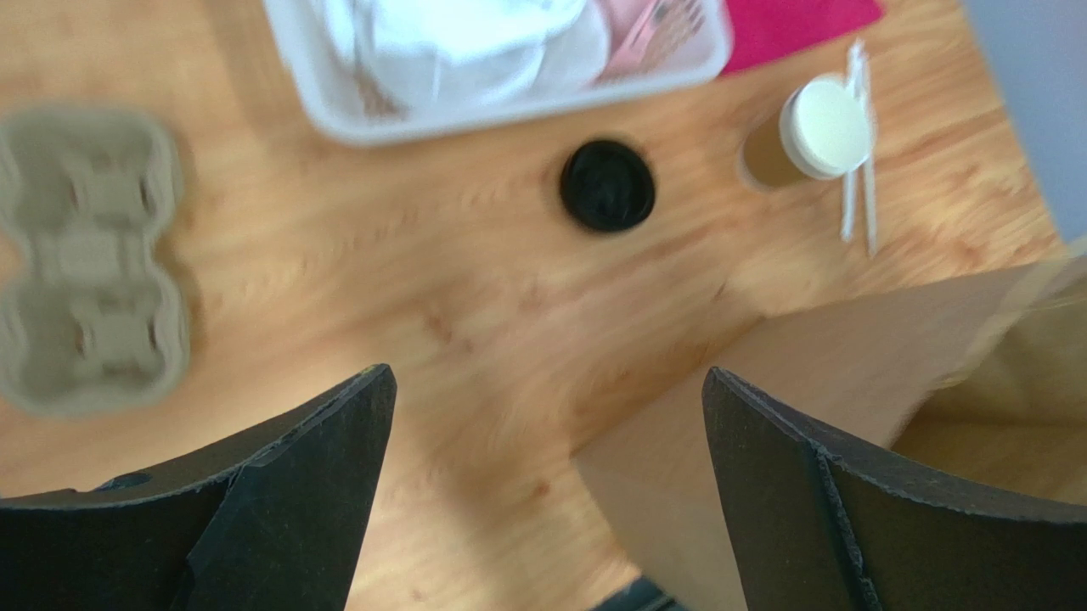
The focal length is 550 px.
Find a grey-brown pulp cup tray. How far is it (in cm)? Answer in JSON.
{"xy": [92, 304], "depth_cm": 39.9}
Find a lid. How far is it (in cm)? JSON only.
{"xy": [605, 183], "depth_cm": 51.4}
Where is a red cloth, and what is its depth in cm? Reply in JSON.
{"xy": [779, 26], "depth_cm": 60.3}
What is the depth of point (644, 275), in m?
0.54
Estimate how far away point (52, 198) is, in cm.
38.9
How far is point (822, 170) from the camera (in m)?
0.49
